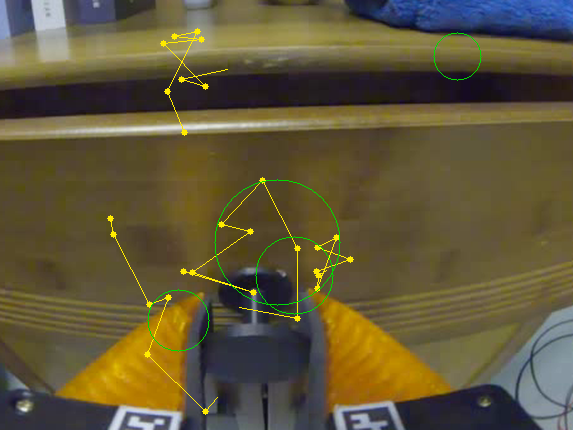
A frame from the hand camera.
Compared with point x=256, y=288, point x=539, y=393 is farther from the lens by 0.55 m.
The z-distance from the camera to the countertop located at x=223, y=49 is 0.17 m.
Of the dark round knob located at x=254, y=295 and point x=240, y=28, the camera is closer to the dark round knob located at x=254, y=295.
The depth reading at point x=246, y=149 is 0.12 m.
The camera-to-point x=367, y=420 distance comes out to 0.07 m.
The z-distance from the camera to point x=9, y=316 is 0.16 m.
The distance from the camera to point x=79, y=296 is 0.16 m.
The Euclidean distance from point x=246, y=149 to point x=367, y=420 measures 0.09 m.
